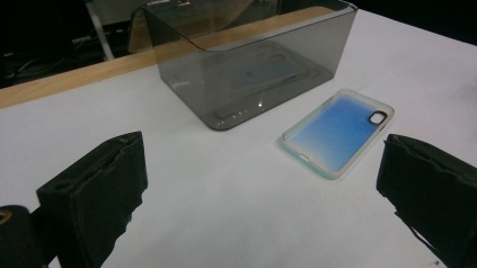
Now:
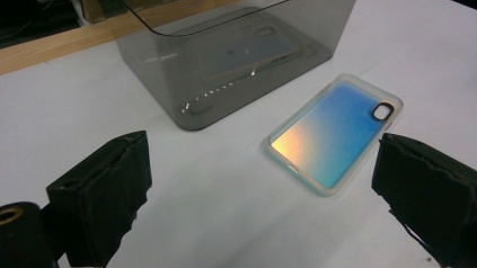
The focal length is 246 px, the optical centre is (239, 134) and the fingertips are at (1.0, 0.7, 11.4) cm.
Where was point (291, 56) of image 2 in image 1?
[299, 76]
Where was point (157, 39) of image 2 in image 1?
[202, 55]
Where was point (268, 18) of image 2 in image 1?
[279, 48]
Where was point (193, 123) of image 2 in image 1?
[220, 125]
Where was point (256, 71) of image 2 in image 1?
[271, 87]
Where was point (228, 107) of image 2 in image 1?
[249, 113]
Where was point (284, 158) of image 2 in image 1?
[297, 150]
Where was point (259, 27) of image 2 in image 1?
[272, 54]
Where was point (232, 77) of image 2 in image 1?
[252, 91]
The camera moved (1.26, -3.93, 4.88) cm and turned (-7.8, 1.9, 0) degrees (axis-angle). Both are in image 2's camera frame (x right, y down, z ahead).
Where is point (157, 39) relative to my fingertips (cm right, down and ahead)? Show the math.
Same point in image 1: (202, 55)
Lens distortion: small
Without the rotation = (202, 55) rotated by (7.8, -1.9, 0) degrees = (191, 16)
Parallax in x = 191 − 157 = 34 px
Pixels from centre = 191 − 239 = -48 px
Depth = (focal length × move right − pixels from centre × move ahead) / parallax = (246 × 1.26 − (-48) × 4.88) / 34 = (309.96 − (-234.24)) / 34 = 544.2 / 34 = 16.0 cm
Right of the camera = (x − centre x) × depth / focal length = (157 − 239) × 16.0 / 246 = -5.3 cm
Down from the camera = (y − centre y) × depth / focal length = (39 − 134) × 16.0 / 246 = -6.2 cm
From the fingertips = (right, down, depth) − fingertips = (-5.3, -6.2, 16.0) − (1.0, 0.7, 11.4) = (-6.3, -6.9, 4.6) cm
Is that point where the fingertips would close? no
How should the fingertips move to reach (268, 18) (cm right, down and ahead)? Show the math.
Same point in image 1: (279, 48)
Lens distortion: small
Without the rotation = (279, 48) rotated by (7.8, -1.9, 0) degrees = (273, 9)
Parallax in y = 9 − 18 = -9 px, too small to triangulate
Depth ≈ 18.9 cm
Right of the camera = (x − centre x) × depth / focal length = (268 − 239) × 18.9 / 246 = 2.2 cm
Down from the camera = (y − centre y) × depth / focal length = (18 − 134) × 18.9 / 246 = -8.9 cm
From the fingertips = (right, down, depth) − fingertips = (2.2, -8.9, 18.9) − (1.0, 0.7, 11.4) = (1.2, -9.6, 7.5) cm
Is that point where the fingertips would close? no
